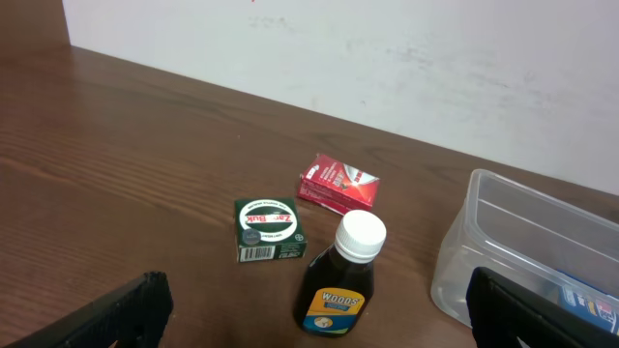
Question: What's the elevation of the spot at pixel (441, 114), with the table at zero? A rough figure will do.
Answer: about 6 cm

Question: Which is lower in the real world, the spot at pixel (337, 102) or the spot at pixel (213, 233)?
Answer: the spot at pixel (213, 233)

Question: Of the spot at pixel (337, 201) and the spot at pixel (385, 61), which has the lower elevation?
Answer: the spot at pixel (337, 201)

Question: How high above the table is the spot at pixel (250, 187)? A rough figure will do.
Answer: about 0 cm

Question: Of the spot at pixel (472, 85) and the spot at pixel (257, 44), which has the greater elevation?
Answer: the spot at pixel (472, 85)

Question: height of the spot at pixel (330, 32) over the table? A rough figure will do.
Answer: about 15 cm

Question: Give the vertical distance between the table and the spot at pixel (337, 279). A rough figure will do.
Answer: about 7 cm

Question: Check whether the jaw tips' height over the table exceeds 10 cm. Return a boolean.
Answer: true

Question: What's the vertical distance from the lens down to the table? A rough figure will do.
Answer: about 24 cm

